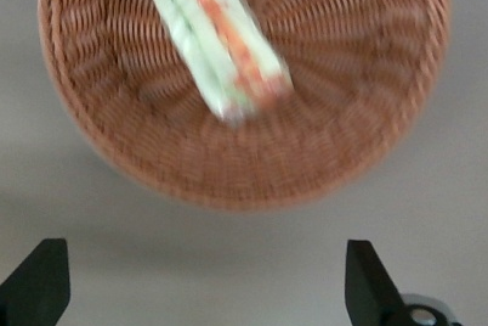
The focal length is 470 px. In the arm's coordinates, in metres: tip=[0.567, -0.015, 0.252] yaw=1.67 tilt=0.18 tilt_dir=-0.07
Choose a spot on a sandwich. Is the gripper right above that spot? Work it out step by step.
Sandwich: at (216, 26)
Spot straight below the gripper: (230, 113)
Offset right in the picture ~ -0.010 m
Offset up in the picture ~ 0.045 m
Picture right, in the arm's axes = (cos(yaw), sin(yaw)) = (cos(1.67), sin(1.67)) = (-0.099, 0.995)
Picture up, in the arm's axes = (-sin(yaw), cos(yaw)) = (-0.995, -0.099)
Move = offset right * picture right + offset up * picture up = -0.010 * (-0.099, 0.995) + 0.045 * (-0.995, -0.099) = (-0.044, -0.014) m
Goal = tip + move = (0.567, -0.015) + (-0.044, -0.014) = (0.523, -0.029) m
Distance to move = sqrt((-0.044)**2 + (-0.014)**2) = 0.046 m
Lined up (within 0.02 m)? 0.046 >= 0.02, so no
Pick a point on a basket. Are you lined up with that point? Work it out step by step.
Basket: at (389, 101)
Spot straight below the gripper: (230, 113)
Offset right in the picture ~ 0.120 m
Offset up in the picture ~ -0.027 m (measured in the arm's xy plane; from this camera angle, the point appears above the landing spot)
Picture right, in the arm's axes = (cos(yaw), sin(yaw)) = (cos(1.67), sin(1.67)) = (-0.099, 0.995)
Picture up, in the arm's axes = (-sin(yaw), cos(yaw)) = (-0.995, -0.099)
Move = offset right * picture right + offset up * picture up = 0.120 * (-0.099, 0.995) + (-0.027) * (-0.995, -0.099) = (0.015, 0.122) m
Goal = tip + move = (0.567, -0.015) + (0.015, 0.122) = (0.582, 0.107) m
Distance to move = sqrt(0.015**2 + 0.122**2) = 0.123 m
Lined up (within 0.02 m)? 0.123 >= 0.02, so no
